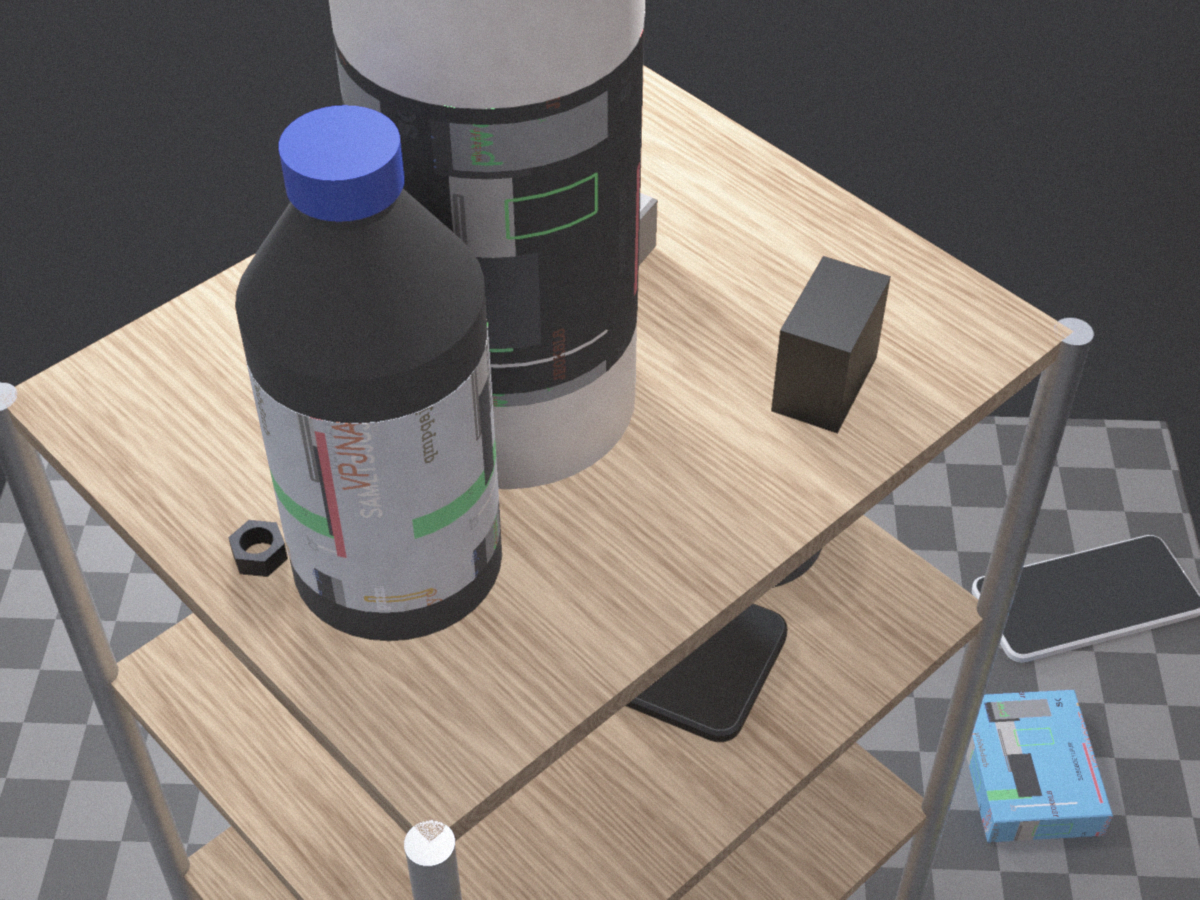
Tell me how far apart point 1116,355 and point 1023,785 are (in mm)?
1522

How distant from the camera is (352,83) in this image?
0.47 meters

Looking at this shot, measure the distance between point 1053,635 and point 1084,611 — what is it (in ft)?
0.10

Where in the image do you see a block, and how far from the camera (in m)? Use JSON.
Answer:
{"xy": [829, 343], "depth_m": 0.554}

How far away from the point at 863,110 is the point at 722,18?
0.35m

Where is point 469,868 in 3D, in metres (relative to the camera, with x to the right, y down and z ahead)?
(-0.051, 0.163, 0.657)

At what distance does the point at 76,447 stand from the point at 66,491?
2.303 ft

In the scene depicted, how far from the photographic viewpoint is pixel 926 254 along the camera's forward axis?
0.64 m

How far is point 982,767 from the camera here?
3.473 ft

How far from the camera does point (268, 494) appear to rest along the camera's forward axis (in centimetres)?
56.2

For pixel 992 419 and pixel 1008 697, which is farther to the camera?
pixel 992 419

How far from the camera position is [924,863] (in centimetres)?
89.5

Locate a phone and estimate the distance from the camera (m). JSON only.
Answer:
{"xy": [1095, 598], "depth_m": 1.169}

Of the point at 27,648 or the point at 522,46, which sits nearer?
the point at 522,46

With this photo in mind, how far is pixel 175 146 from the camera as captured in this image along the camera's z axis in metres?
2.77

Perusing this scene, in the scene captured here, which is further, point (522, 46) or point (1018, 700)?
point (1018, 700)

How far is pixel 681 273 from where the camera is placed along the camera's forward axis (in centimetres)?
63.5

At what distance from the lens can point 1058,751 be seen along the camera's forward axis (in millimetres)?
1067

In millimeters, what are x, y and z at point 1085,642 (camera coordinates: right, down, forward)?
(329, 131, 1146)
